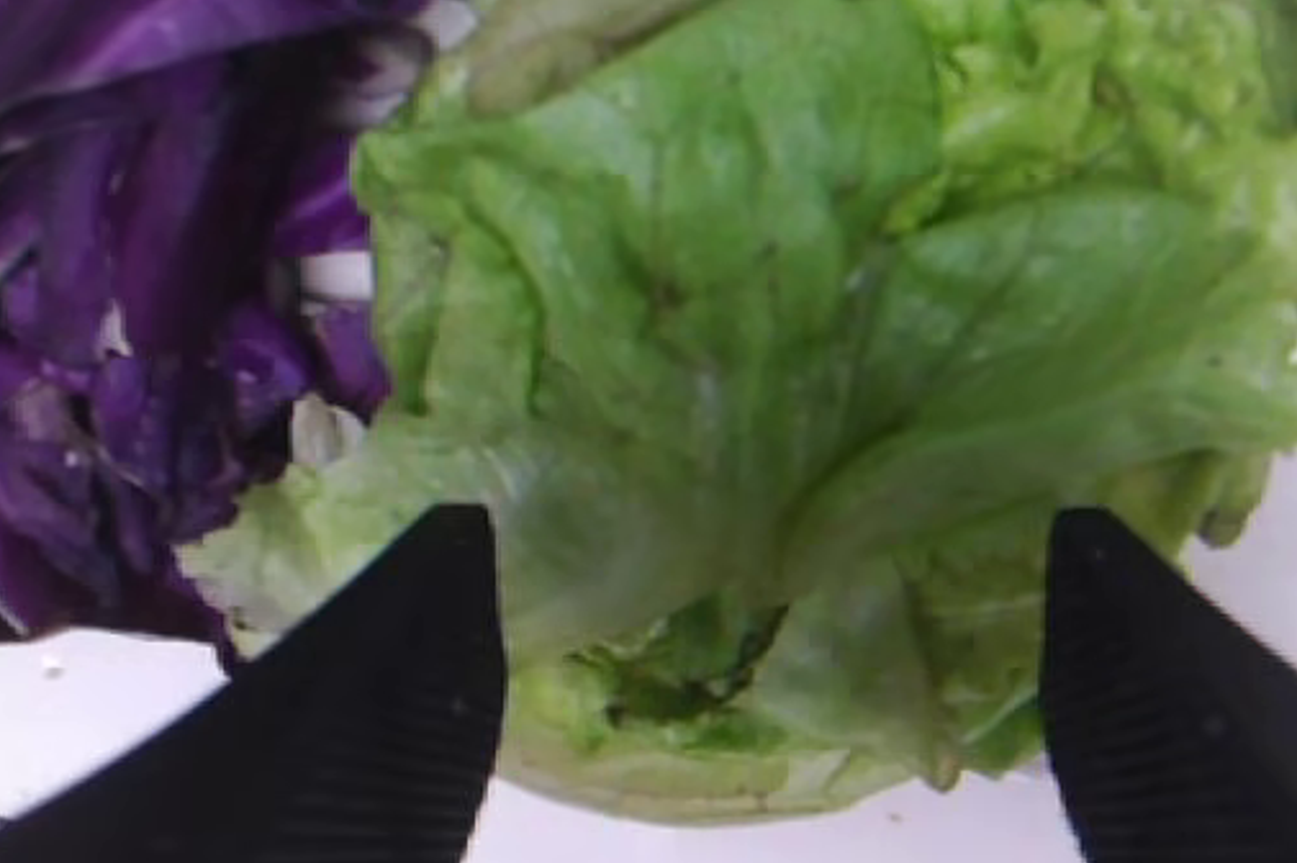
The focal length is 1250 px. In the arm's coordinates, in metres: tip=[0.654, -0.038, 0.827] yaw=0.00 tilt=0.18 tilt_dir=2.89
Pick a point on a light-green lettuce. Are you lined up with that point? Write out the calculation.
Light-green lettuce: pixel (846, 273)
Where the gripper would land: (793, 537)
Gap right in the picture ≈ 0.004 m
Gap up in the picture ≈ 0.028 m
Picture right, in the arm's axes = (cos(yaw), sin(yaw)) = (cos(0.00), sin(0.00)) = (1.000, 0.000)
Picture up, in the arm's axes = (-sin(yaw), cos(yaw)) = (0.000, 1.000)
Move = gap right × picture right + gap up × picture up = 0.004 × (1.000, 0.000) + 0.028 × (0.000, 1.000) = (0.004, 0.028) m
New position = tip + move = (0.654, -0.038) + (0.004, 0.028) = (0.658, -0.010) m
Distance to move = √(0.004² + 0.028²) = 0.028 m
Lined up (within 0.02 m)? 0.028 ≥ 0.02, so no
